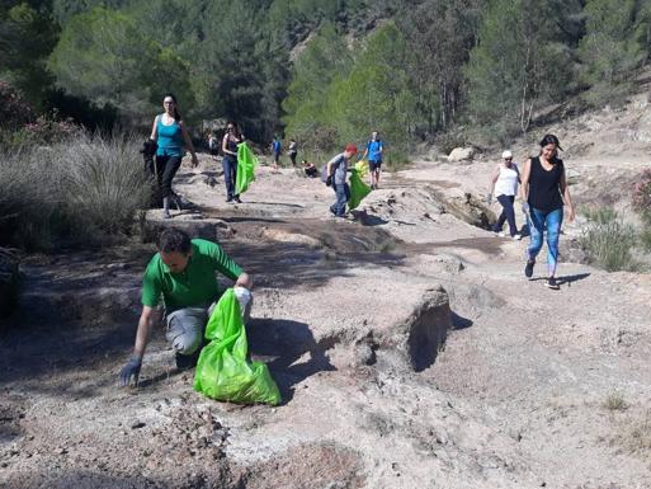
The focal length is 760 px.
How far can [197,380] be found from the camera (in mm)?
4445

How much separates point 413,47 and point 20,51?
104 ft

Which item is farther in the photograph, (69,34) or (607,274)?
(69,34)

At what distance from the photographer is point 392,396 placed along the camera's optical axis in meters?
4.89

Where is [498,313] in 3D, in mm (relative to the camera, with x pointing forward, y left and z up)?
(6845, -1546, -614)

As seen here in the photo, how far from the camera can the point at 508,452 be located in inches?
176

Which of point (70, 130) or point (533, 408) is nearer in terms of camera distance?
point (533, 408)

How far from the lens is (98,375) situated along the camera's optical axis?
4.88 m

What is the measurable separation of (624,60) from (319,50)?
22.5m

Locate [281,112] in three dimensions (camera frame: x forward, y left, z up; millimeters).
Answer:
(58841, 3423, 10169)

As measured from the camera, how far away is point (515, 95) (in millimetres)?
40696

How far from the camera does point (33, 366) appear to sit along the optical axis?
5014 mm

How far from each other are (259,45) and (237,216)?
204ft

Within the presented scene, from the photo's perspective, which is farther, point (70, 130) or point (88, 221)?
point (70, 130)

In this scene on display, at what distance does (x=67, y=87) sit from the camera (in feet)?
108

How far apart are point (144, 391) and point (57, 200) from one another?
4630 mm

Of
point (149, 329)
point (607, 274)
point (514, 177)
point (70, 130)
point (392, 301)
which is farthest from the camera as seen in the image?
point (70, 130)

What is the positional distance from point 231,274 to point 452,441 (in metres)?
1.70

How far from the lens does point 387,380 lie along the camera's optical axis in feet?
16.8

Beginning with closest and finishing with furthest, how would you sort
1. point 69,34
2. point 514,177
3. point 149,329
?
point 149,329 < point 514,177 < point 69,34

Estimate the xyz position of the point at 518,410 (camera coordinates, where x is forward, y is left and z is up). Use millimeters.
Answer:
(5185, -1309, -1128)

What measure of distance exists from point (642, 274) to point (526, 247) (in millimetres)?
2520

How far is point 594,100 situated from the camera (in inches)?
1538
